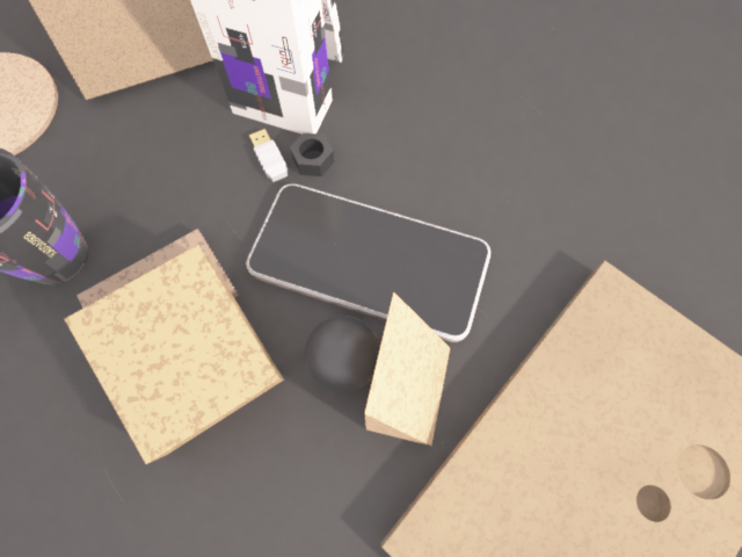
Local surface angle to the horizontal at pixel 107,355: 11°
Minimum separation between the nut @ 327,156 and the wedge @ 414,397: 0.12 m
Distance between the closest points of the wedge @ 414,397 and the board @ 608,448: 0.01 m
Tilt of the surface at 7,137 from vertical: 90°
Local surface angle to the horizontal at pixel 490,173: 0°
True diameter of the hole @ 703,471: 0.03 m
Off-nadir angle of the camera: 22°
